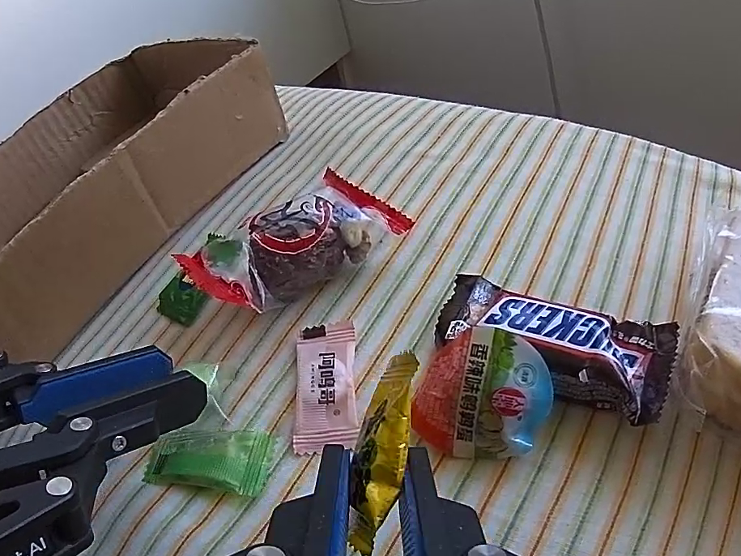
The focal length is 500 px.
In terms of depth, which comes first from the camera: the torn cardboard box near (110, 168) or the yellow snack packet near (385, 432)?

The yellow snack packet.

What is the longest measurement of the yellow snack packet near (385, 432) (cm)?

5.0 cm.

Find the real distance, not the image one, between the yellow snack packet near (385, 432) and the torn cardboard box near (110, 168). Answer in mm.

167 mm.

